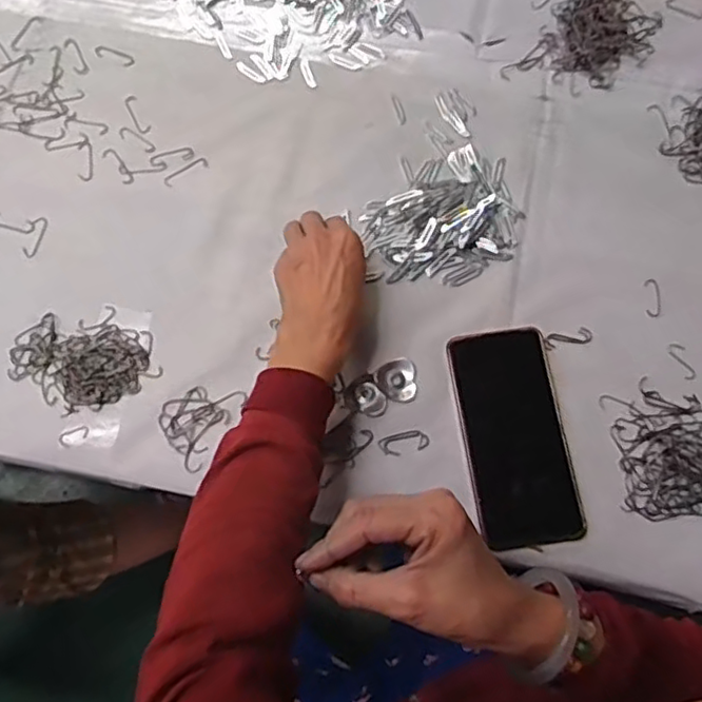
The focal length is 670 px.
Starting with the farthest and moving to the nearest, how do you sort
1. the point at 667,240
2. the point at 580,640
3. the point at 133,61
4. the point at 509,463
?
1. the point at 133,61
2. the point at 667,240
3. the point at 509,463
4. the point at 580,640

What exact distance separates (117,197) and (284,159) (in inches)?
6.08

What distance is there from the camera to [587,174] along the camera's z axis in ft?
1.933

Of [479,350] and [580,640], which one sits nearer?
[580,640]

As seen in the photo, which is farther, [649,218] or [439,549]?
[649,218]

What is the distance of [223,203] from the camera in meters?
0.593

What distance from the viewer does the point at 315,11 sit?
0.652m

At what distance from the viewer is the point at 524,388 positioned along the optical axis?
20.85 inches

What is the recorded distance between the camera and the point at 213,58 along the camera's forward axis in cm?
64.2

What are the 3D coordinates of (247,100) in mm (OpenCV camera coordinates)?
(-98, -237, 629)

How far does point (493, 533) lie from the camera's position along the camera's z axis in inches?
19.81

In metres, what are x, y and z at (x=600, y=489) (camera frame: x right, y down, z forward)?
(0.190, 0.106, 0.507)

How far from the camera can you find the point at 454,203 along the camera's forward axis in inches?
22.89

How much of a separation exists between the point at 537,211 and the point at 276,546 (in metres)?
0.369

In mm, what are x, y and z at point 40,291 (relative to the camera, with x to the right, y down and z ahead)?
(-271, -52, 582)

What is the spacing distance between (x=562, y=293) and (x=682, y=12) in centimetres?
31.9

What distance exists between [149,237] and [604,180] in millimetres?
404

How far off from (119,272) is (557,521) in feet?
1.356

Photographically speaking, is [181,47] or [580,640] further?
[181,47]

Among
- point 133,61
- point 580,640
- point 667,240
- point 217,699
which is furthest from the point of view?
point 133,61

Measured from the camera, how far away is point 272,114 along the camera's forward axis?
0.623m

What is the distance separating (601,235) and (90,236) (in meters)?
0.449

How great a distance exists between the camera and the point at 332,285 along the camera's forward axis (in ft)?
1.586
